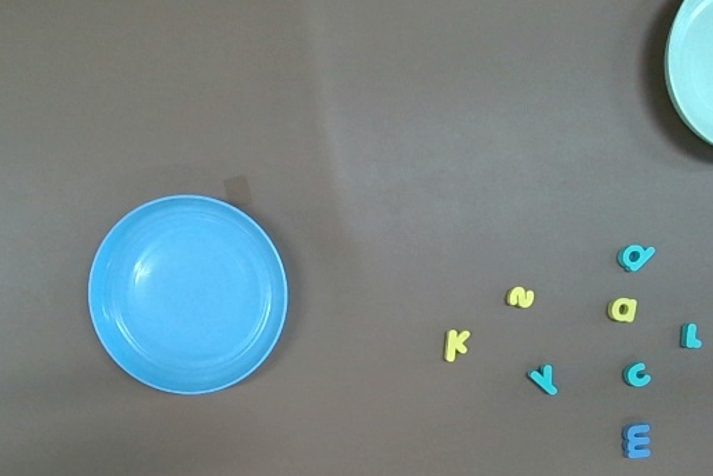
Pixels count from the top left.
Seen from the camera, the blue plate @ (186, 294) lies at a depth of 0.550 metres.
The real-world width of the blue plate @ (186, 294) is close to 0.198 metres.
